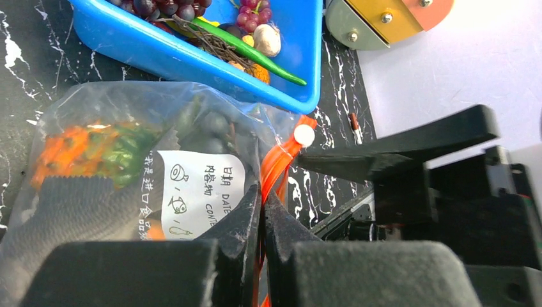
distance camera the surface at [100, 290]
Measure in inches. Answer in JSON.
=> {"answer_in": 1.2}
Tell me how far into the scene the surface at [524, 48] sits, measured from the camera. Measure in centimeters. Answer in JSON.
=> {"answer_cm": 56.0}
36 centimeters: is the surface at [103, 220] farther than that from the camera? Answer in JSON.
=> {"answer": false}
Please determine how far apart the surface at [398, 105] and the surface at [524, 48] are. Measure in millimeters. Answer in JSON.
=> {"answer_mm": 267}
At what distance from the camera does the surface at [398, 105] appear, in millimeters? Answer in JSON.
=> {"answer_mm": 750}
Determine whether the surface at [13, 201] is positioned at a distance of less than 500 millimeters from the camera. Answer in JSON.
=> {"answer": true}
